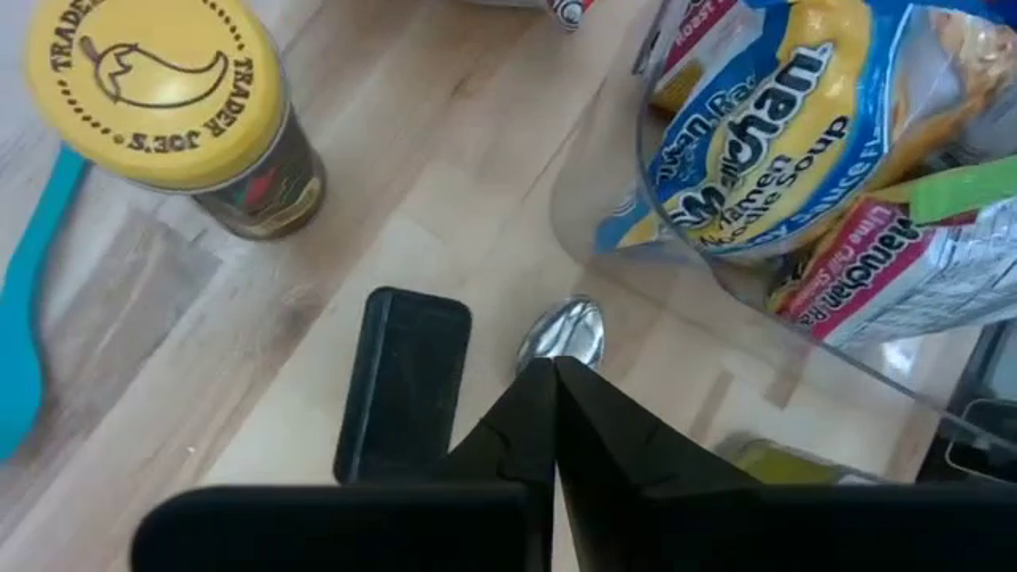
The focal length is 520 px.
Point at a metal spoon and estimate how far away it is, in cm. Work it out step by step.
Position in the image: (568, 332)
Edge pixels: (524, 336), (605, 331)
Size in the image = sqrt((605 - 524)**2 + (336 - 331)**2) = 81 px
Actual size ~ 3.6 cm
Distance = focal length * actual size / size in the image = 520 * 3.6 / 81 = 23.1 cm
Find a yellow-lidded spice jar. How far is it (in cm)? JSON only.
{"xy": [167, 88], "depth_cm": 10.9}
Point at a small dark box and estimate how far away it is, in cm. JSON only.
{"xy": [404, 382], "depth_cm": 14.5}
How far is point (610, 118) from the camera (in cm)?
25.4
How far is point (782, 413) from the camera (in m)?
0.27
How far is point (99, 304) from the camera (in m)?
0.20
